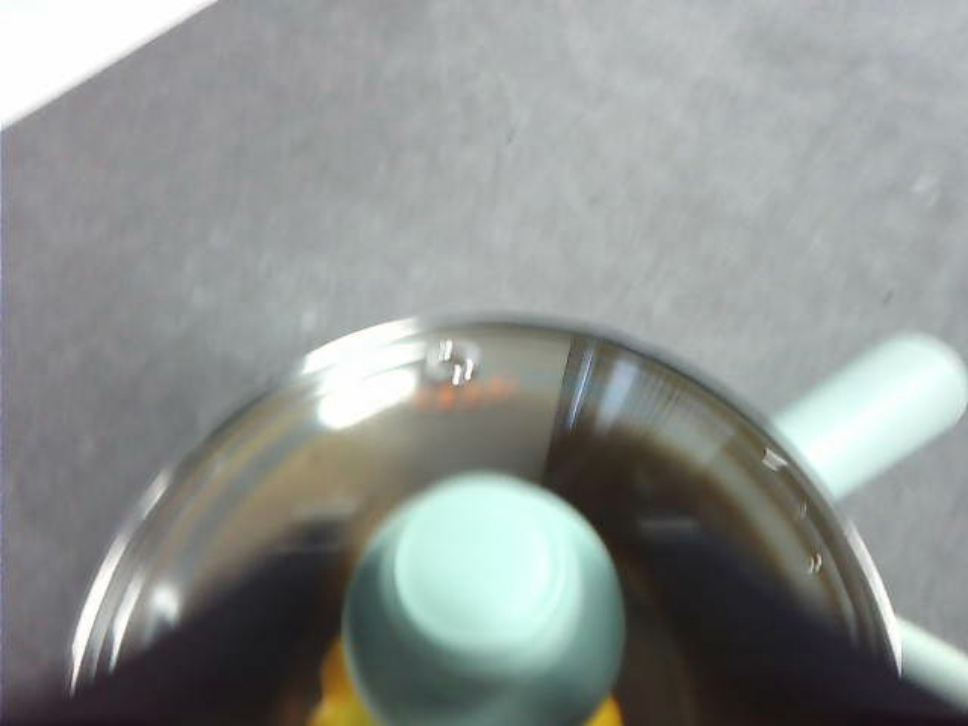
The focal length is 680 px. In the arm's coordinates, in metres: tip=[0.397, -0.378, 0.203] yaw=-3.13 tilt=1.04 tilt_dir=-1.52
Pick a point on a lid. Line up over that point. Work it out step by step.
Lid: at (409, 404)
Going straight down, the gripper lands at: (500, 528)
Offset right in the picture ≈ -0.024 m
Offset up in the picture ≈ 0.042 m
Picture right, in the arm's axes = (cos(yaw), sin(yaw)) = (cos(-3.13), sin(-3.13)) = (-1.000, -0.012)
Picture up, in the arm's axes = (-sin(yaw), cos(yaw)) = (0.012, -1.000)
Move = offset right × picture right + offset up × picture up = -0.024 × (-1.000, -0.012) + 0.042 × (0.012, -1.000) = (0.025, -0.042) m
Target = tip + move = (0.397, -0.378) + (0.025, -0.042) = (0.422, -0.420) m
Length of the move = √(0.025² + (-0.042)²) = 0.049 m
Lined up before the move (within 0.02 m)? 0.049 ≥ 0.02, so no
